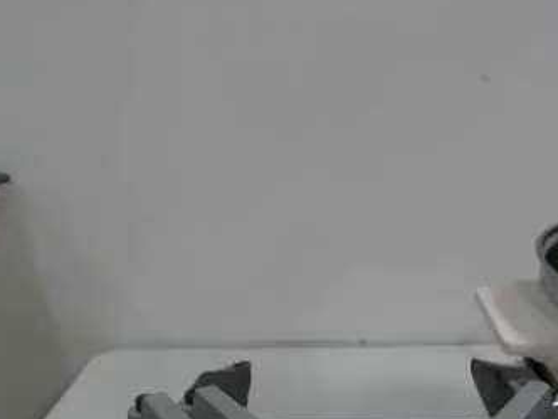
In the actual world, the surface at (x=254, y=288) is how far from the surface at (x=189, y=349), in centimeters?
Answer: 11.3
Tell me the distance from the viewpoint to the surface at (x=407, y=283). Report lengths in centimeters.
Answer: 66.6
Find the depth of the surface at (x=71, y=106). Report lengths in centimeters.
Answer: 64.1
